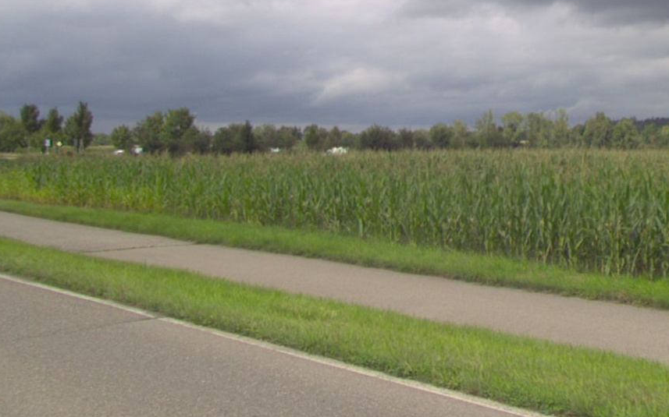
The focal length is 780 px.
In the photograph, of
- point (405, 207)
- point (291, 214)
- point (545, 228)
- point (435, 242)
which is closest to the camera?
point (545, 228)

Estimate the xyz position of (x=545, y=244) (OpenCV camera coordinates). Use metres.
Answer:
(3.50, 0.59, 12.78)

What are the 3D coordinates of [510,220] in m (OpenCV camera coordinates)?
(3.02, 0.21, 13.21)

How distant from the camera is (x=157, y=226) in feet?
63.7

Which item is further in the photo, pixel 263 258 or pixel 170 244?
pixel 170 244

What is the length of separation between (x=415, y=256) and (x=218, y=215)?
729 cm

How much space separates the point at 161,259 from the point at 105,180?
526 inches

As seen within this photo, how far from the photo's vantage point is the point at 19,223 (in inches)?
909

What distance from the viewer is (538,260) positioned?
13056 millimetres

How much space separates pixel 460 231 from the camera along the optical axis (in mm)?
14112

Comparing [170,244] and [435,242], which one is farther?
[170,244]

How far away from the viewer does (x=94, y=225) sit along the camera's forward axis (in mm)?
20953

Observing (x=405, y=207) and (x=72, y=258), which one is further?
(x=405, y=207)

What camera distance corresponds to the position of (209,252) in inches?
631

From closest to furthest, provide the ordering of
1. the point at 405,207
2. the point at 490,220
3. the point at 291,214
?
1. the point at 490,220
2. the point at 405,207
3. the point at 291,214

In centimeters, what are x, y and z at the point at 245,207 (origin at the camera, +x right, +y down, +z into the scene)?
(-211, -4, 1922)

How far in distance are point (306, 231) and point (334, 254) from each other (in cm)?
313

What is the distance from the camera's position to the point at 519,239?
15.0 meters

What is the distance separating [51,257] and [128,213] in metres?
9.21

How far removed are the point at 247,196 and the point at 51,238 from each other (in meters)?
4.54

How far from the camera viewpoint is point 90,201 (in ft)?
80.6

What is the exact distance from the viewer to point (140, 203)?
22.3 meters

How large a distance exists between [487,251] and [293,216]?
6684mm
